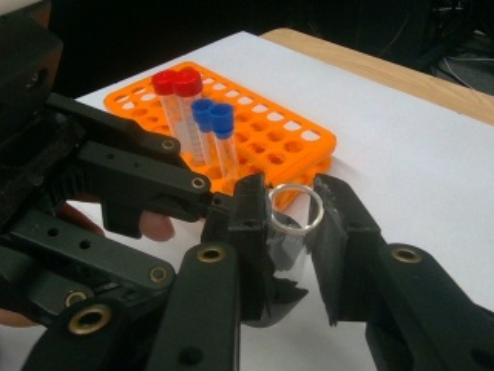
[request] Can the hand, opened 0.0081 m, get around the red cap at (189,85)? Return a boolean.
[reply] False
